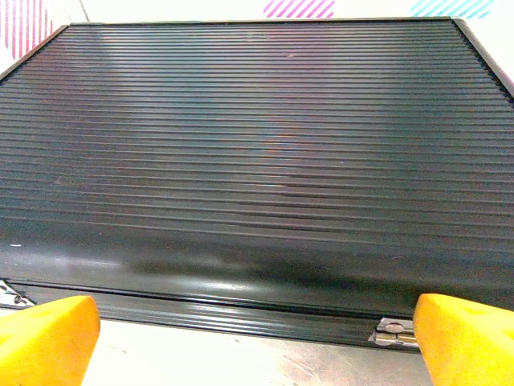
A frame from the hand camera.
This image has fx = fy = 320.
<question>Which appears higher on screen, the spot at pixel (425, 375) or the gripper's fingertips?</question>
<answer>the gripper's fingertips</answer>
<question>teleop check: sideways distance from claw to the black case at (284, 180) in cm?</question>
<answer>right: 1.1</answer>
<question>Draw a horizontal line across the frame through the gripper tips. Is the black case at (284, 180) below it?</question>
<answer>no</answer>
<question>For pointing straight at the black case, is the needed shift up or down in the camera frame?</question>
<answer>up</answer>
